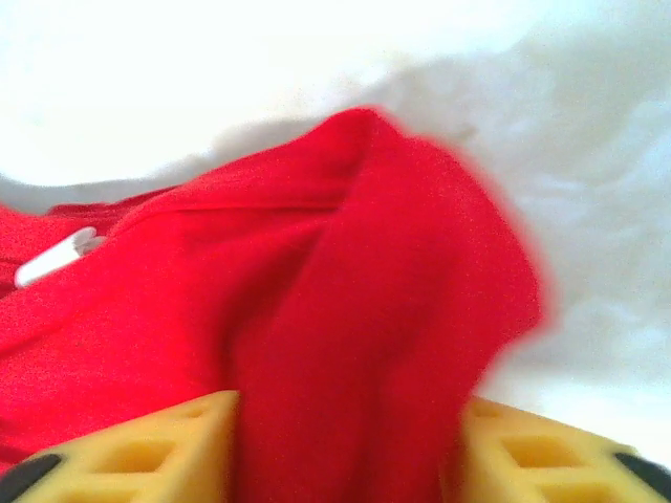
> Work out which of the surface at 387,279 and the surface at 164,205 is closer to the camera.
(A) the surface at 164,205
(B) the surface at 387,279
B
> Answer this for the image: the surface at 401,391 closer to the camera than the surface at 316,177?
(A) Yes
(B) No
A
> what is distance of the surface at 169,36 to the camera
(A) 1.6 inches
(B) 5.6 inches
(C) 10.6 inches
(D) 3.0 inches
B
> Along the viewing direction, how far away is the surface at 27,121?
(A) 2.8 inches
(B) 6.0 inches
B
